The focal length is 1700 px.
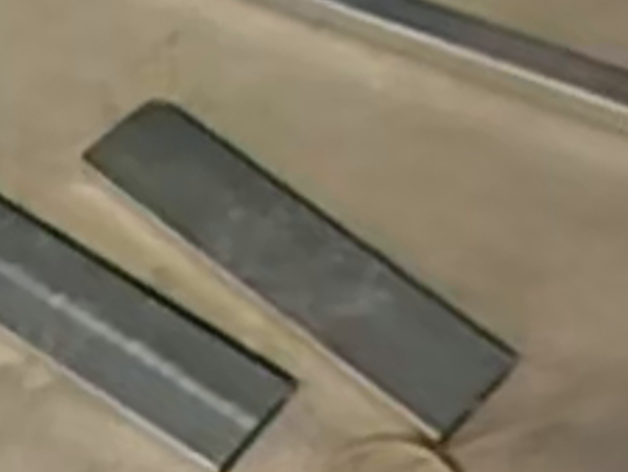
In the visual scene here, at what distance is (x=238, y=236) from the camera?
1.480m

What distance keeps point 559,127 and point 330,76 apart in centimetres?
21.9

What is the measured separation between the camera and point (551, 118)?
5.159ft

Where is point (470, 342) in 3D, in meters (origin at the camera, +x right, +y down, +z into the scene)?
(0.132, 0.089, 1.426)

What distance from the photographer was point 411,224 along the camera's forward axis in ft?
4.930

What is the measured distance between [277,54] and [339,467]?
1.424 feet

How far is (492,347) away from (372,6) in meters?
0.392

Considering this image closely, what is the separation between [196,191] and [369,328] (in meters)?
0.206

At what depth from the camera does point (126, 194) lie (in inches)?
59.05

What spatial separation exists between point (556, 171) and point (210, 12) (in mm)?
366

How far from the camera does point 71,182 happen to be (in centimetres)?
154.0

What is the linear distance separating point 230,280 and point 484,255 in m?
0.222

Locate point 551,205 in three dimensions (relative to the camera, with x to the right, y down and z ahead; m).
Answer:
(0.212, -0.027, 1.509)

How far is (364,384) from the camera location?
1408 millimetres

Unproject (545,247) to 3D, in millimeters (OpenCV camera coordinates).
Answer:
(203, 10, 1478)

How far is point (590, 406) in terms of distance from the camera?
139.1cm

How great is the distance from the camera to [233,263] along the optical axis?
146.9 centimetres

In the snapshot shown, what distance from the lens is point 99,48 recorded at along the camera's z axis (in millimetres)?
1601
